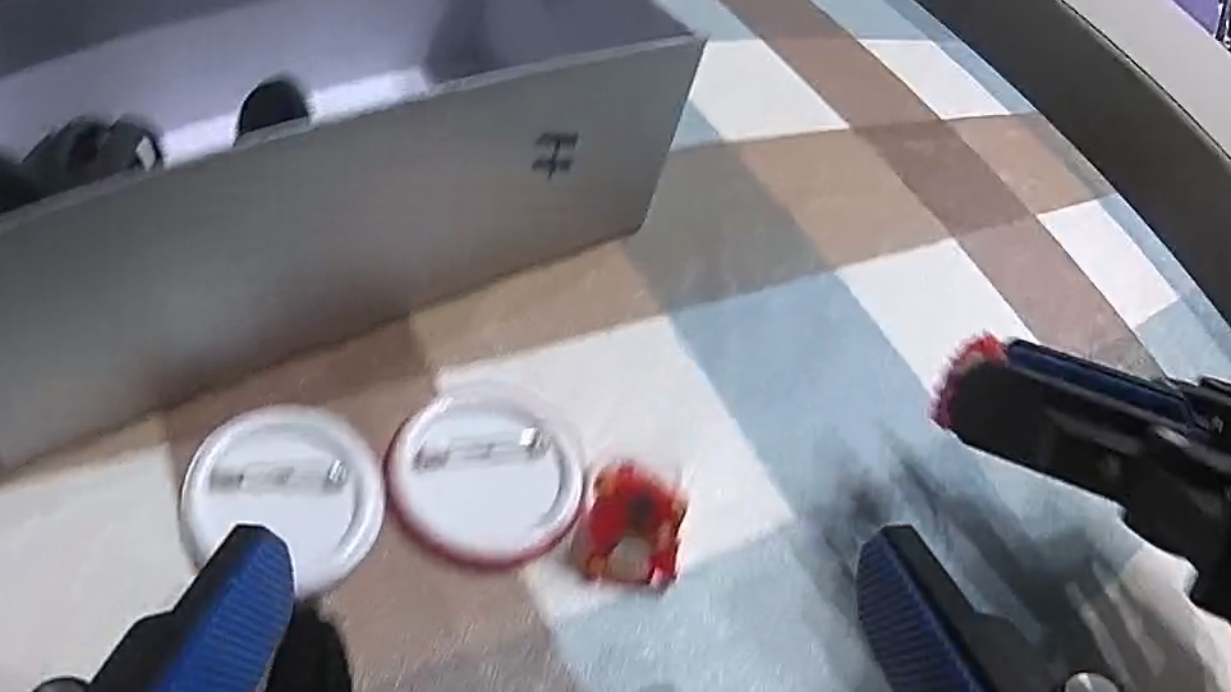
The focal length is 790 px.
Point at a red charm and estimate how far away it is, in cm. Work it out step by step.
Pixel: (633, 516)
Edges: (586, 517), (679, 531)
Apparent size = √((679 − 586)² + (531 − 517)²) = 94 px
True size ≈ 1.8 cm
Depth = focal length × true size ÷ apparent size = 790 × 1.8 ÷ 94 = 15.1 cm
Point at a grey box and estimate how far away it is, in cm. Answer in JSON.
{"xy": [497, 94], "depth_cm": 15.2}
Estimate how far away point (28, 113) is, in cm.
17.2
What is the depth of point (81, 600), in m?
0.127
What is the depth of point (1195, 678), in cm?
16.0
